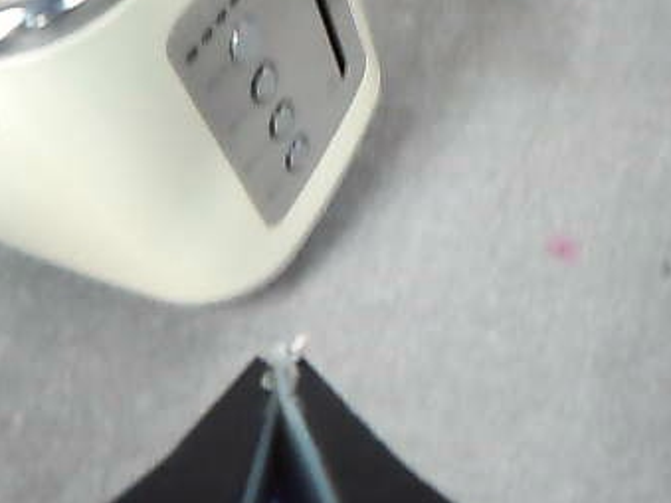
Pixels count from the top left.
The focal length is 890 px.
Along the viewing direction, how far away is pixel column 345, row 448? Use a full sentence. Seen from the camera, pixel column 345, row 448 lies at a depth of 4.0 inches.
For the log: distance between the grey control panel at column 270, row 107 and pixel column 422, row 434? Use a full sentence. As the crow flies, the grey control panel at column 270, row 107 to pixel column 422, row 434 is 5.2 inches.
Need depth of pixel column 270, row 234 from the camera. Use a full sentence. The depth of pixel column 270, row 234 is 13.1 inches.
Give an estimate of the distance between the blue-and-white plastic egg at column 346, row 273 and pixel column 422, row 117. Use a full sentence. I can't spot any blue-and-white plastic egg.
